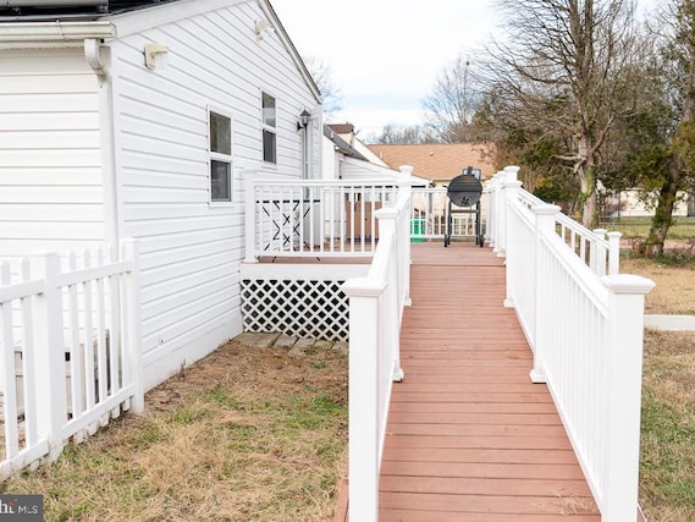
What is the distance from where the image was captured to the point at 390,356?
373cm

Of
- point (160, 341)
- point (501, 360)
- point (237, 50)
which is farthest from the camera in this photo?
point (237, 50)

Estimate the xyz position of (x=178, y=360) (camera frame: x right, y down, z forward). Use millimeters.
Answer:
(-1569, 921, 5833)

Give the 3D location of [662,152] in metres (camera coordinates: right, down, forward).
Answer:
(8.15, -2.81, 16.18)

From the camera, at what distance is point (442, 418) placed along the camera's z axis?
3.76 m

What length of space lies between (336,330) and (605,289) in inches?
207

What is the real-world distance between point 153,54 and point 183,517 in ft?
12.3

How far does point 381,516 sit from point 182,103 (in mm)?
4407

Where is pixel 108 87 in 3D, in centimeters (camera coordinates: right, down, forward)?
(-177, -128, 463)

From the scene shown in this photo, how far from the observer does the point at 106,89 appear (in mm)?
4626

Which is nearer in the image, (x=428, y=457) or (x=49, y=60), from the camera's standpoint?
(x=428, y=457)

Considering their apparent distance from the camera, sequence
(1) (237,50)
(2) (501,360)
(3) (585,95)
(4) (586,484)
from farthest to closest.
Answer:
(3) (585,95) > (1) (237,50) > (2) (501,360) > (4) (586,484)

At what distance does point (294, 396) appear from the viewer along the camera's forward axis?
520 centimetres

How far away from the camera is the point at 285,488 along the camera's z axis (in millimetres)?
3394

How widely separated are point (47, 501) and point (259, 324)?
4.71 m

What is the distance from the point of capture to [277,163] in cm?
923

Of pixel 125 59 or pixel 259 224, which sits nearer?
pixel 125 59

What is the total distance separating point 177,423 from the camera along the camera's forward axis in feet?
14.4

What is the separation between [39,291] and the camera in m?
3.43

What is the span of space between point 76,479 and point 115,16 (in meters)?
3.17

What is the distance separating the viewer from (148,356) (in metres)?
5.18

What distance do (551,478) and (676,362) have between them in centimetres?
383

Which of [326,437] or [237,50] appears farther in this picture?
[237,50]
